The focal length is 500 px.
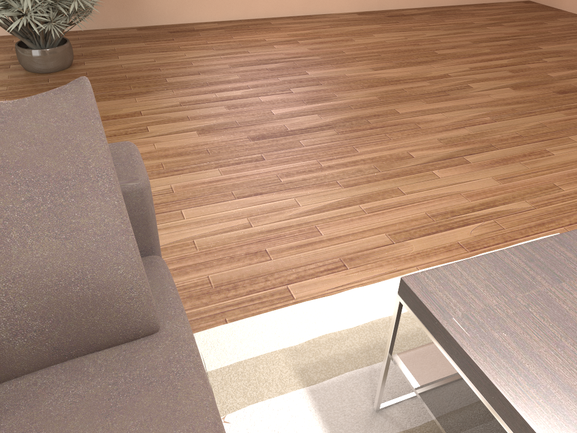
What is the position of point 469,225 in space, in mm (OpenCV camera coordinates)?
(882, 45, 2439)

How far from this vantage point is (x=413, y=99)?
378 centimetres

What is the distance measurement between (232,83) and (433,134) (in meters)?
1.62

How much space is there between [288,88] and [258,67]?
55 centimetres

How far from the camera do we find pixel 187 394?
98cm

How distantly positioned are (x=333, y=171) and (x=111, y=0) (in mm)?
3528

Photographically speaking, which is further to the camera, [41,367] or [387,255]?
[387,255]

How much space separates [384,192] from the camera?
8.75ft

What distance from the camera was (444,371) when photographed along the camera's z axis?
1.39 metres

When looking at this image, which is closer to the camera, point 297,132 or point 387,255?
point 387,255

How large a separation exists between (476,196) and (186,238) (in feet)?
5.04

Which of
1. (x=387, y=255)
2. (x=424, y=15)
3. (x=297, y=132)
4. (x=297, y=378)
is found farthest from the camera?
(x=424, y=15)

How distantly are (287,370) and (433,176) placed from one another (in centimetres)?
158

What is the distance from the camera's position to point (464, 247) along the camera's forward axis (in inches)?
90.3

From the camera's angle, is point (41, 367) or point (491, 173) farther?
point (491, 173)

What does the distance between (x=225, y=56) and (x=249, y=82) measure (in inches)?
27.4

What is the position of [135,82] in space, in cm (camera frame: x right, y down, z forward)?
(-119, -104, 389)

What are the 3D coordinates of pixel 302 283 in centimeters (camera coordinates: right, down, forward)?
(6, 28, 206)

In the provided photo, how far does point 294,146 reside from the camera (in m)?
3.08

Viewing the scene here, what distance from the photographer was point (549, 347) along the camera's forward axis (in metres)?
1.09

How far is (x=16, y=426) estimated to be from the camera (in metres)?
0.88

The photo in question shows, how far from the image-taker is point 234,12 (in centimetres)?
553

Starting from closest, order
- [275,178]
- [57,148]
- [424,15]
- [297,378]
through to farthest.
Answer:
1. [57,148]
2. [297,378]
3. [275,178]
4. [424,15]
